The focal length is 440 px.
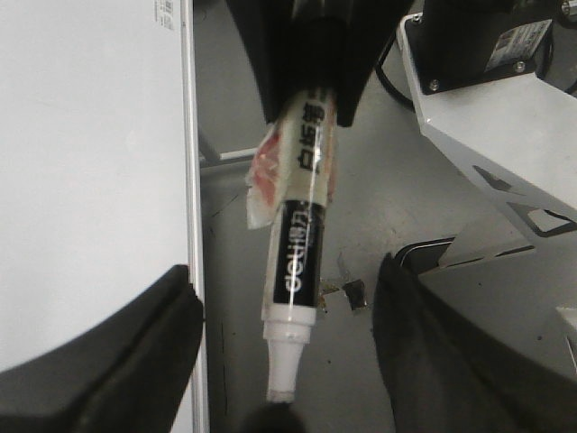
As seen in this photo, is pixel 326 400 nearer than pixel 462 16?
No

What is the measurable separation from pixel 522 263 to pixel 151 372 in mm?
578

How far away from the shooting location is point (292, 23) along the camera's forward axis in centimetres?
12.8

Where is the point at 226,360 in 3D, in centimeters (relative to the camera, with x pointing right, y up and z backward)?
(-15.4, -40.3, -109.4)

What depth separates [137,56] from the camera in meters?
0.480

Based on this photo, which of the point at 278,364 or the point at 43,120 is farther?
the point at 43,120

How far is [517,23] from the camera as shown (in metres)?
0.337

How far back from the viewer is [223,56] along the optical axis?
1414mm

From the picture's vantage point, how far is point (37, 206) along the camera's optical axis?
0.350 metres

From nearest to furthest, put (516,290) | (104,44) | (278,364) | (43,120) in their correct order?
1. (278,364)
2. (43,120)
3. (104,44)
4. (516,290)

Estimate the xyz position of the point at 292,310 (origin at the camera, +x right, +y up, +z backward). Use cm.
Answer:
(0.1, -3.1, -12.1)

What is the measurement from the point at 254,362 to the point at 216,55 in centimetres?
93.1

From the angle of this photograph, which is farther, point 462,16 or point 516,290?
point 516,290

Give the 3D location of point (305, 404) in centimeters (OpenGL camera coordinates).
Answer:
(3.7, -48.2, -103.2)

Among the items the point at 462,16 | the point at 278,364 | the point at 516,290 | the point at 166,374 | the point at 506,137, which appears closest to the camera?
the point at 166,374

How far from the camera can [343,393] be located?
3.363 feet

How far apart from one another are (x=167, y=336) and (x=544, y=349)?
0.570 metres

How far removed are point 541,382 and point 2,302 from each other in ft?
1.130

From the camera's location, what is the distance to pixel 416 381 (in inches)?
3.59

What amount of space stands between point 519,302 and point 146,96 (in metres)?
0.520

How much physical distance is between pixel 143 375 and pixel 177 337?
19mm

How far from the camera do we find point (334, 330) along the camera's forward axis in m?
1.077

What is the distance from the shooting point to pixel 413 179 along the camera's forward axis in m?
1.177
